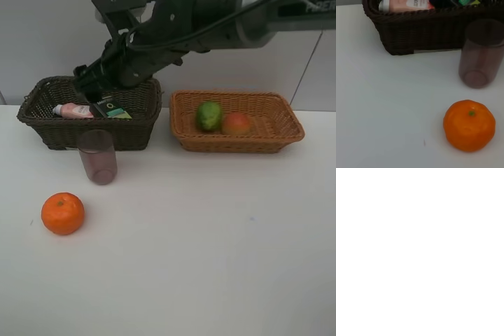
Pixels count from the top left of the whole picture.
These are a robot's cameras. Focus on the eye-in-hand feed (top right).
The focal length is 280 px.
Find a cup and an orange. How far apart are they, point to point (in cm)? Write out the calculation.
Cup: pixel (483, 52), depth ≈ 42.9 cm
Orange: pixel (469, 125), depth ≈ 39.2 cm
Gap in the image plane ≈ 11.2 cm
Depth gap = 42.9 - 39.2 = 3.7 cm
Total distance = sqrt(gap in the image plane^2 + depth gap^2) = sqrt(11.2^2 + 3.7^2) = 11.8 cm
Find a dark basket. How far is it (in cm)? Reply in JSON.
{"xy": [441, 32], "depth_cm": 51.4}
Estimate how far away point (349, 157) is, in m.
0.423
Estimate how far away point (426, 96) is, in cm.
49.0
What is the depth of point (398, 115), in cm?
46.7
